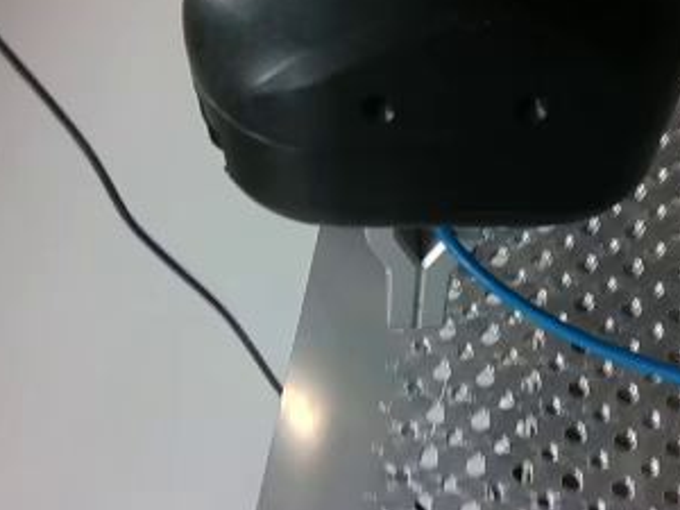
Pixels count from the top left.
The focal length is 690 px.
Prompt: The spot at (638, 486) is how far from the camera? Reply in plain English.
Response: The camera is separated from the spot at (638, 486) by 27.8cm.

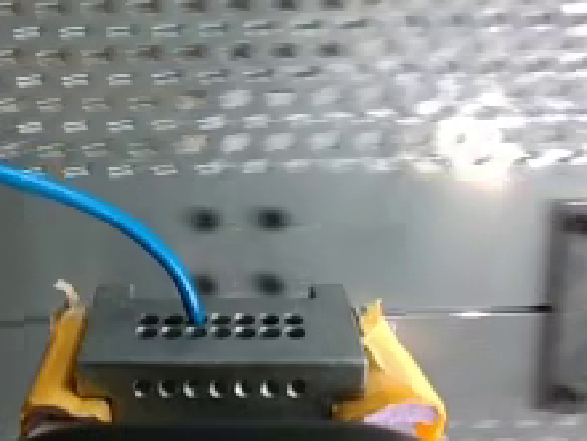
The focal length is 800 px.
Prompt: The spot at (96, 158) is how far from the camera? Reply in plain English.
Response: The camera is separated from the spot at (96, 158) by 34.8cm.

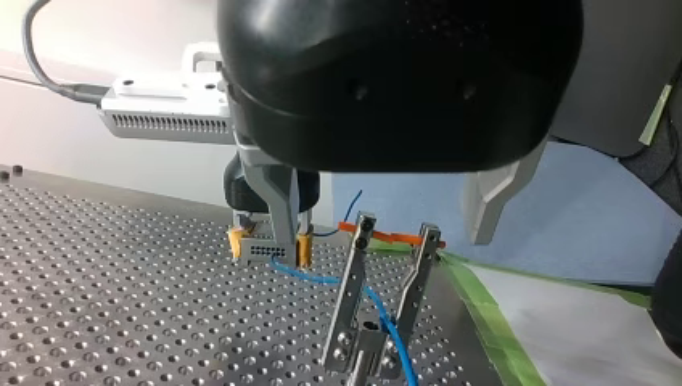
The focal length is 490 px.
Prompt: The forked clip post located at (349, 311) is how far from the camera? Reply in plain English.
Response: The camera is separated from the forked clip post located at (349, 311) by 18.2cm.

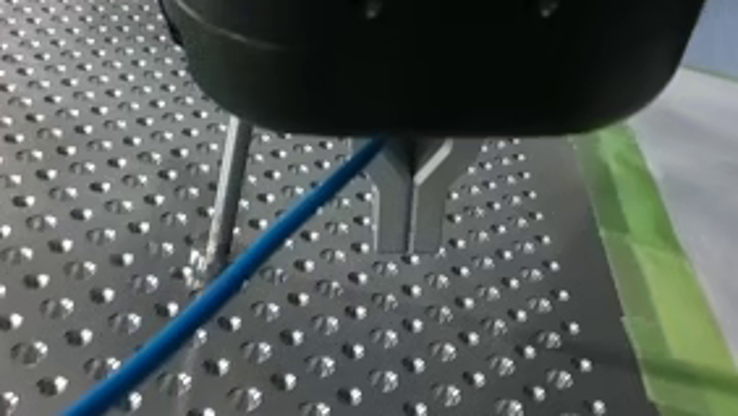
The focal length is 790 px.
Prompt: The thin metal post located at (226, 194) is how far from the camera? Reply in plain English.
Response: The camera is separated from the thin metal post located at (226, 194) by 25.5cm.

